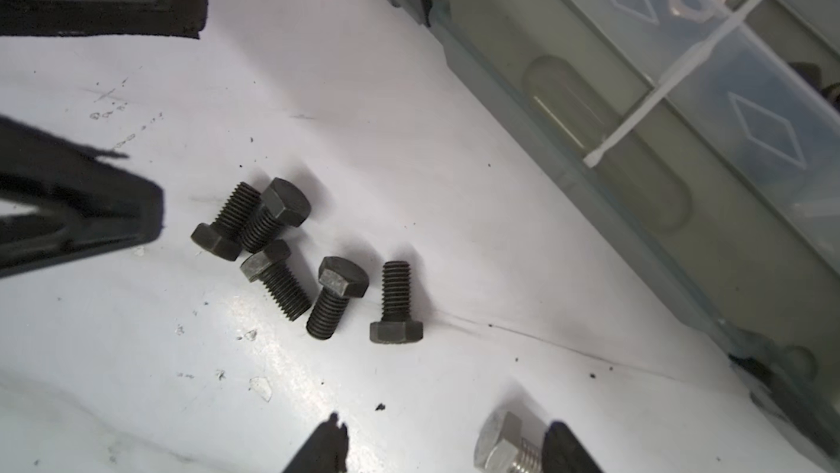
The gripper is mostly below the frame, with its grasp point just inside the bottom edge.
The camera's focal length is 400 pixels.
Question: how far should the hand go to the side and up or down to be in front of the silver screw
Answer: 2.8 centimeters right; 6.4 centimeters down

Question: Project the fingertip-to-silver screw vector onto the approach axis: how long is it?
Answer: about 4.0 centimeters

